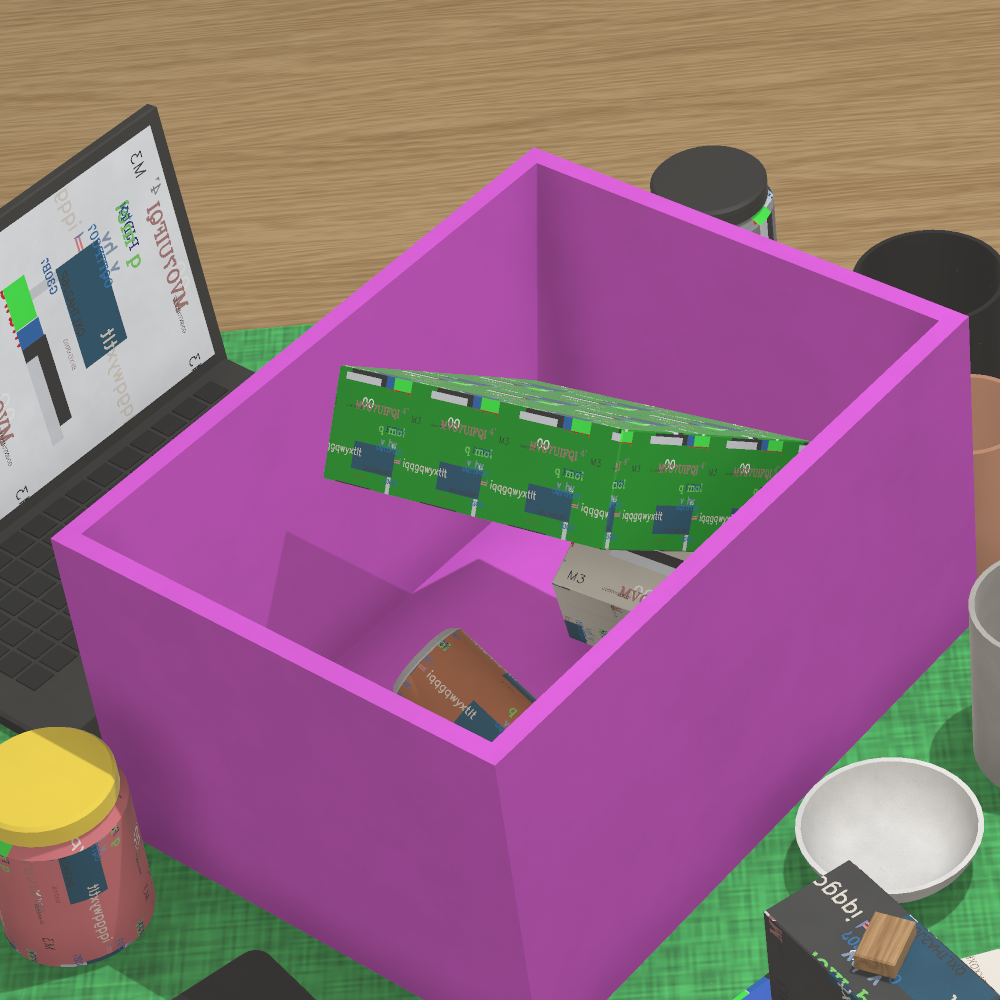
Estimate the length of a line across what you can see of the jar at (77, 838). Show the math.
Real size ≈ 12.7 cm
Opposite edges: (77, 965), (78, 729)
Size in the image = √((78 − 77)² + (965 − 729)²) = 236 px
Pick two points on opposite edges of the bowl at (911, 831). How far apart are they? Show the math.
Real size ≈ 9.6 cm
Opposite edges: (805, 796), (975, 853)
Size in the image = √((975 − 805)² + (853 − 796)²) = 179 px
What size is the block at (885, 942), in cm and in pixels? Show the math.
Real size ≈ 3.1 cm
Opposite edges: (871, 972), (898, 917)
Size in the image = √((898 − 871)² + (972 − 917)²) = 61 px
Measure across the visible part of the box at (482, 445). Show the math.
Real size ≈ 22.7 cm
Opposite edges: (333, 413), (744, 503)
Size in the image = √((744 − 333)² + (503 − 413)²) = 421 px
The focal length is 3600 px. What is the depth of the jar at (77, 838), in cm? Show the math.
Distance from the camera = focal length × real size / size in the image = 3600 × 12.7 / 236 = 193.7 cm
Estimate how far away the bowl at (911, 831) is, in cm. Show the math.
Distance from the camera = focal length × real size / size in the image = 3600 × 9.6 / 179 = 193.1 cm
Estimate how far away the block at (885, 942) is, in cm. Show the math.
Distance from the camera = focal length × real size / size in the image = 3600 × 3.1 / 61 = 183.0 cm
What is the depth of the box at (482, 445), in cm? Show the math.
Distance from the camera = focal length × real size / size in the image = 3600 × 22.7 / 421 = 194.1 cm
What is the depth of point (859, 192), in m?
3.84
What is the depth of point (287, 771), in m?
1.84
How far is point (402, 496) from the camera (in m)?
1.90
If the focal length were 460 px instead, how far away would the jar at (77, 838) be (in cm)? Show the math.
Distance from the camera = focal length × real size / size in the image = 460 × 12.7 / 236 = 24.8 cm
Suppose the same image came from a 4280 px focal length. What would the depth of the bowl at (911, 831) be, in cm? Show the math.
Distance from the camera = focal length × real size / size in the image = 4280 × 9.6 / 179 = 229.5 cm
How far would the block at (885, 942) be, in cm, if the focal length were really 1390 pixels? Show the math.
Distance from the camera = focal length × real size / size in the image = 1390 × 3.1 / 61 = 70.6 cm
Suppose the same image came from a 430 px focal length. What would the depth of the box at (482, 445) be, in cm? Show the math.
Distance from the camera = focal length × real size / size in the image = 430 × 22.7 / 421 = 23.2 cm
